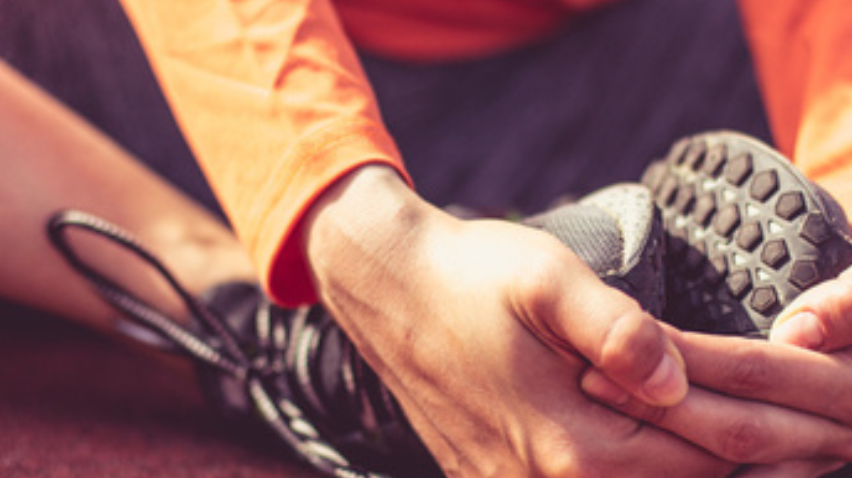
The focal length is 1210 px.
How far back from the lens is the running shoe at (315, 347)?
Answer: 47.6cm
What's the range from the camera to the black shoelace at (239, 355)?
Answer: 49.6cm
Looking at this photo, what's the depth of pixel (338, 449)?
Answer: 49.2cm
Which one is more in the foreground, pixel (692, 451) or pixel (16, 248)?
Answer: Pixel (692, 451)
